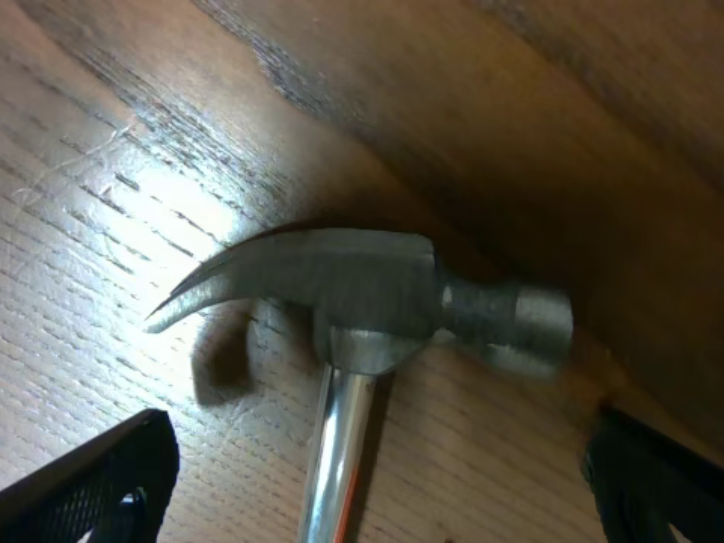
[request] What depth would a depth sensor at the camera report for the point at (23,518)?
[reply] About 58 millimeters
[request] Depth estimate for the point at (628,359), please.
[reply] About 89 millimeters
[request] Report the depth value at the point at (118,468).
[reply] About 77 millimeters
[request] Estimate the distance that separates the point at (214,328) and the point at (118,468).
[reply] About 30 millimeters
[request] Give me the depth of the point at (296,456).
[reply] About 109 millimeters
